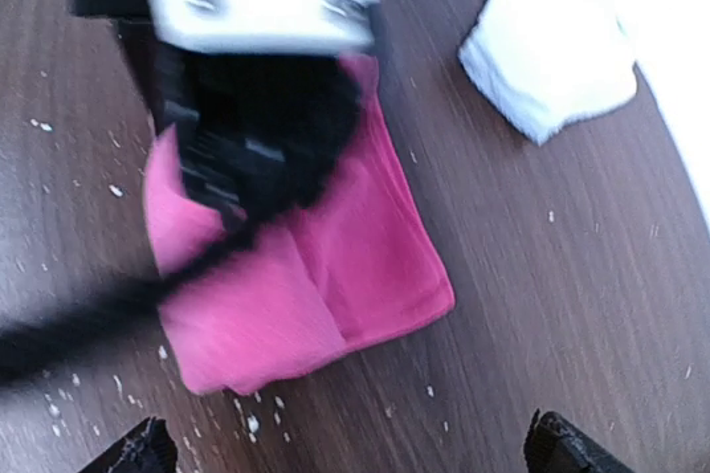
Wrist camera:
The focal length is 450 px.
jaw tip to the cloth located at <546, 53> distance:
11.4 inches.
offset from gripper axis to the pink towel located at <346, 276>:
0.1 inches to the left / 0.9 inches down.
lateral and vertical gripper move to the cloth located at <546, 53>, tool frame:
5.5 inches to the right / 2.8 inches up.
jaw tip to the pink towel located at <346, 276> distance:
4.4 inches.
